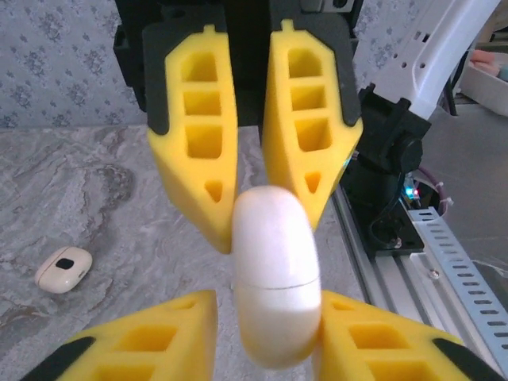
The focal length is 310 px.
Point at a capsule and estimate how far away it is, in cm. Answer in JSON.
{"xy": [274, 270], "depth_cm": 6.2}
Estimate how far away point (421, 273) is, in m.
0.35
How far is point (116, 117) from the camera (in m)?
0.68
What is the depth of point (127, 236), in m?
0.39
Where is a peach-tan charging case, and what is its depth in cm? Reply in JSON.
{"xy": [63, 268], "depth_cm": 32.6}
